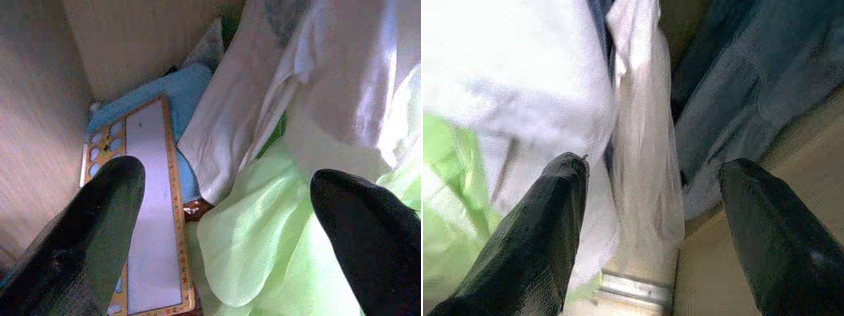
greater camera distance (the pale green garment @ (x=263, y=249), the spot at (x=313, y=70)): the pale green garment @ (x=263, y=249)
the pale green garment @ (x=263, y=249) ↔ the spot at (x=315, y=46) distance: 7 inches
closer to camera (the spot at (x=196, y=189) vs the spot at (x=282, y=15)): the spot at (x=282, y=15)
